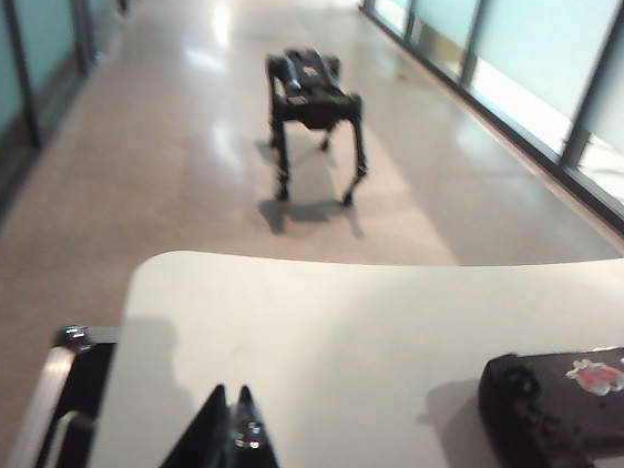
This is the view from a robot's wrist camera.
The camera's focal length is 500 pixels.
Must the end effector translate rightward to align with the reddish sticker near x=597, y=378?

yes

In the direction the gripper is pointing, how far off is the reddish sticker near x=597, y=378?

To be level with the reddish sticker near x=597, y=378, the gripper must still advance 23.2 cm.

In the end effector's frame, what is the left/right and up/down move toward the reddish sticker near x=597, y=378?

To center the reddish sticker near x=597, y=378 on the tool axis, the gripper moves 27.0 cm to the right and 24.8 cm down.

